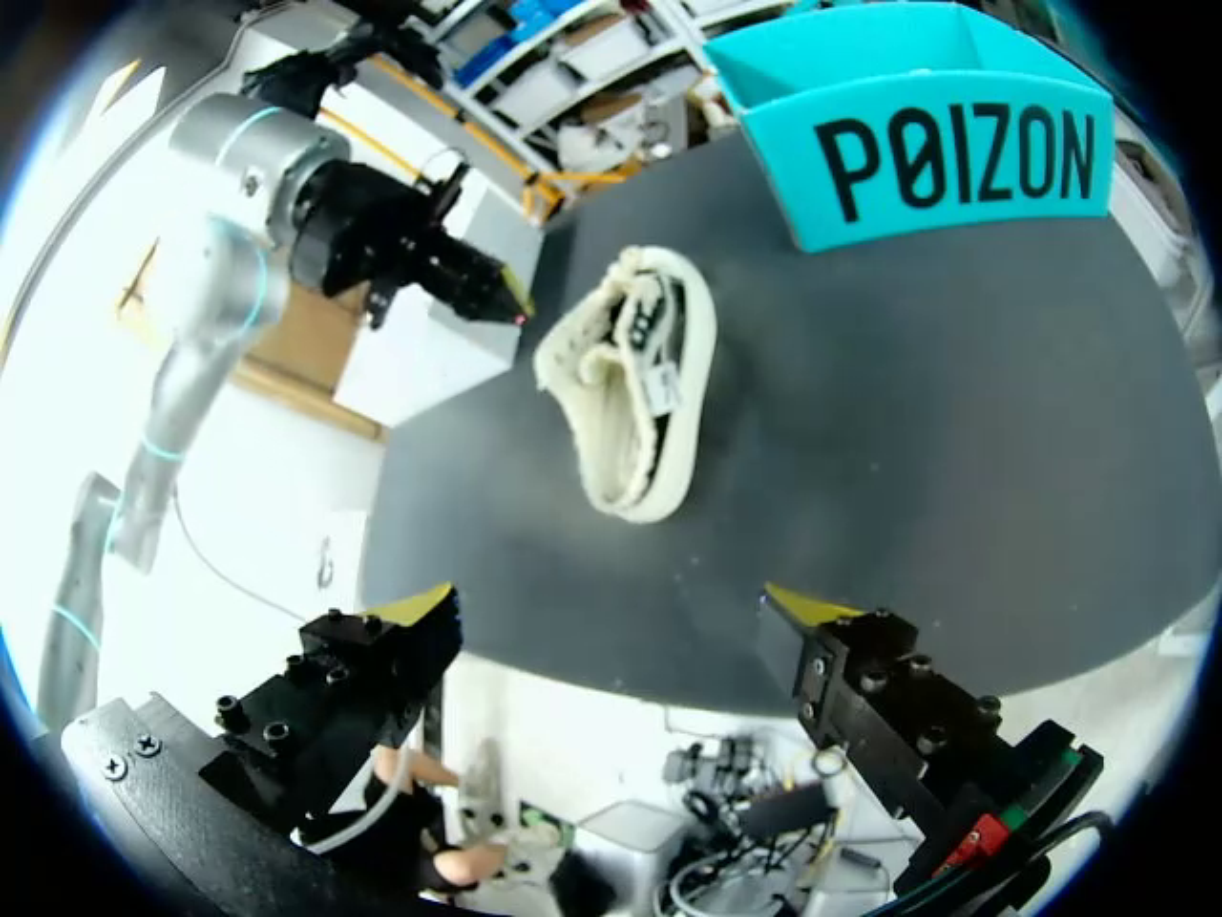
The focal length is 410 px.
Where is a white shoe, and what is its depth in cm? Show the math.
Location: (608, 390)
Endpoints: (535, 365), (703, 394)
Size in pixels = √((703 − 535)² + (394 − 365)²) = 170 px
Real size ≈ 13.7 cm
Distance = focal length × real size / size in pixels = 410 × 13.7 / 170 = 33.0 cm
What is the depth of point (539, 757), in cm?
107.1
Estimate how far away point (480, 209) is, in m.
0.507
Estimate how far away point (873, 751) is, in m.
0.045
